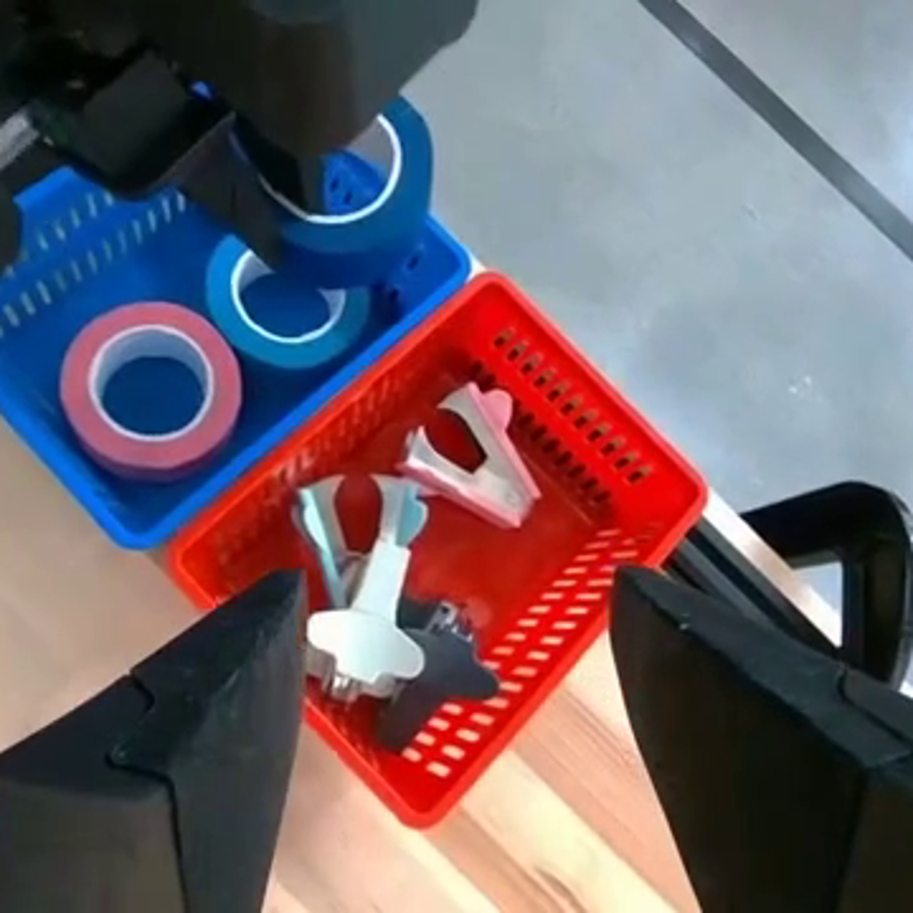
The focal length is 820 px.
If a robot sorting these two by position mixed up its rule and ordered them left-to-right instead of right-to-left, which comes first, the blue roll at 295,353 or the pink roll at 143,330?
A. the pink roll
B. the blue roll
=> A
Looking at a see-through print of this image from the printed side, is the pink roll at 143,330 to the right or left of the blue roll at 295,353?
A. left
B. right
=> A
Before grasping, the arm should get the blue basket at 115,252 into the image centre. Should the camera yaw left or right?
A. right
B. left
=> B
